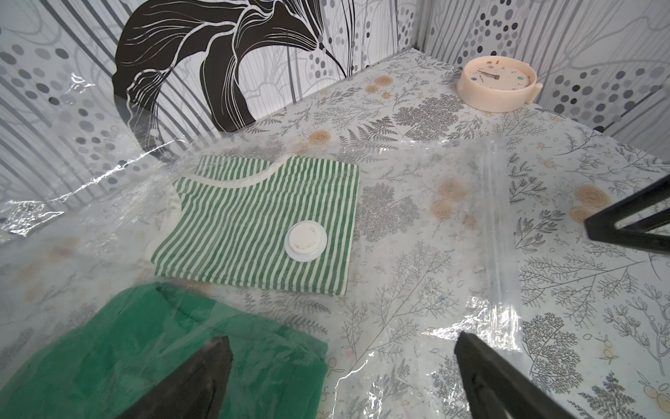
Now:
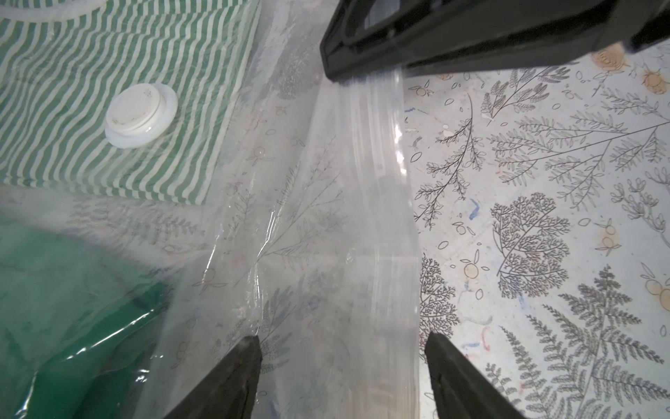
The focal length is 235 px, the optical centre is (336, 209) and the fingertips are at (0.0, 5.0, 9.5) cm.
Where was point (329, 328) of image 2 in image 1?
[416, 408]
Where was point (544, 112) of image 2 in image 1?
[544, 254]
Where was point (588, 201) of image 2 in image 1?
[587, 321]
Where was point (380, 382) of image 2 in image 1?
out of view
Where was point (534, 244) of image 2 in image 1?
[553, 352]
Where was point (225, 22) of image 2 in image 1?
[348, 185]
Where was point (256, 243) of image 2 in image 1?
[361, 341]
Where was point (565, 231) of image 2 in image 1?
[574, 343]
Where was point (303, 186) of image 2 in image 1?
[388, 302]
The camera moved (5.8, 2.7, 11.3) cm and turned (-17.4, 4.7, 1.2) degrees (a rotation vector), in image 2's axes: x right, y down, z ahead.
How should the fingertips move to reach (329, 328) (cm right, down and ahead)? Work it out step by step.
In image 1: (416, 408)
Lens distortion: small
Corrected for the turn = (416, 408) rotated by (17.4, -4.7, -1.2) degrees = (386, 304)
Shift in x = 386 − 329 = 57 px
Pixels from centre = 386 − 336 = 50 px
Depth = (focal length × move right − pixels from centre × move ahead) / shift = (235 × 5.8 − 50 × 11.3) / 57 = (1363 − 565) / 57 = 798 / 57 = 14.0 cm
Right of the camera ≈ -0.5 cm
Down from the camera ≈ 6.6 cm
Offset = (right, down, depth) − fingertips = (-0.5, 6.6, 14.0) − (0.0, 5.0, 9.5) = (-0.5, 1.6, 4.5) cm
Between the fingers? no
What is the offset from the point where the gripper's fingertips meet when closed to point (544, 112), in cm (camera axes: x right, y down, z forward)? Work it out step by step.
In image 1: (544, 254)
Lens distortion: small, but non-square pixels can throw off triangulation
Depth by eye ≈ 18.1 cm
Right of the camera ≈ 16.0 cm
Down from the camera ≈ -7.0 cm
Offset = (right, down, depth) − fingertips = (16.0, -7.0, 18.1) − (0.0, 5.0, 9.5) = (16.0, -12.0, 8.6) cm
Between the fingers? no
